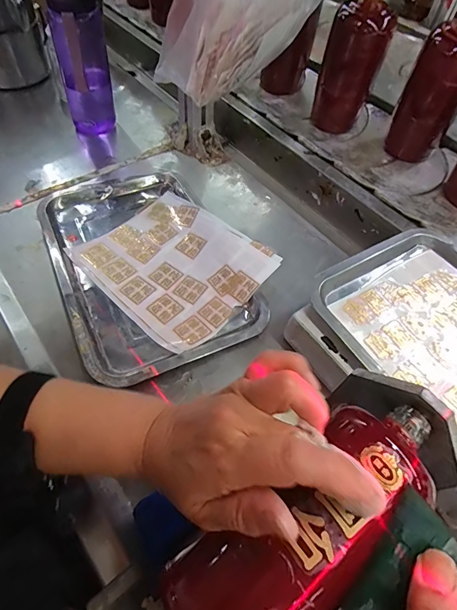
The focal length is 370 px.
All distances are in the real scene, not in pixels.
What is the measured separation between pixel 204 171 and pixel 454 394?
436mm

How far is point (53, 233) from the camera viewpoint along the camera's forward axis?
0.438 metres

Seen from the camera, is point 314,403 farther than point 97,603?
No

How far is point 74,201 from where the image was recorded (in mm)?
492

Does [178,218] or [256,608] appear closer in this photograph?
[256,608]

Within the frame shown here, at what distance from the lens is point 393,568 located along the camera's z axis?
207 millimetres

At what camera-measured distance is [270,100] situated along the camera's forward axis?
64.1 cm

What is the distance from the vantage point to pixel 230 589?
21.7 centimetres

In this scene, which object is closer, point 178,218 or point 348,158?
point 178,218

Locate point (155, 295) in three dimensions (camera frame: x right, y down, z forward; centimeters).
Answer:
(-8.6, -1.1, 43.1)

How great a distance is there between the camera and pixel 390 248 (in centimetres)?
42.9

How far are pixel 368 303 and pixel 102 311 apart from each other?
0.288 metres

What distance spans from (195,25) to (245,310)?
0.977 feet

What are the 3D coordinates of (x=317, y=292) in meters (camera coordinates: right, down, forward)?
(0.089, -0.013, 0.376)

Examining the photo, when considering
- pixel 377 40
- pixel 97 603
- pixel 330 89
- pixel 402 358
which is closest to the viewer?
pixel 97 603

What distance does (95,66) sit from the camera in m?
0.524

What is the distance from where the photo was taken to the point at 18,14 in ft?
1.754

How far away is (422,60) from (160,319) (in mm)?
473

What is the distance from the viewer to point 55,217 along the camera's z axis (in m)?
0.469

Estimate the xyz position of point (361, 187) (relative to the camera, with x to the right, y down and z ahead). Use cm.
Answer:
(18.3, -16.3, 51.2)

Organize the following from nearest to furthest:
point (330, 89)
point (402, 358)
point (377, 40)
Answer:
1. point (402, 358)
2. point (377, 40)
3. point (330, 89)

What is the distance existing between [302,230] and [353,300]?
15.5 cm

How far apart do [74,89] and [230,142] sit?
0.261 meters
